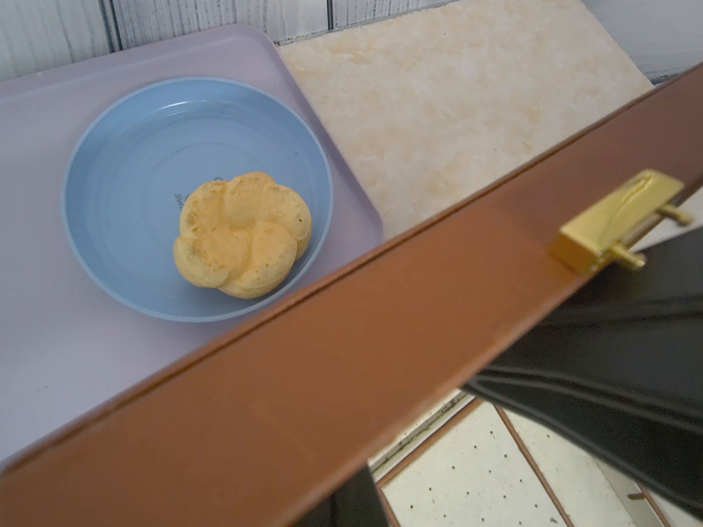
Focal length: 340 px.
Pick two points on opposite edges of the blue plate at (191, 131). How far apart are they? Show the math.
Real size ~ 19.2 cm
Edge pixels: (63, 199), (333, 199)
Size in the image = 333 - 63 = 270 px
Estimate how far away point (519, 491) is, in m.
0.199
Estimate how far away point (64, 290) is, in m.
0.239
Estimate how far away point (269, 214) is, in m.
0.245
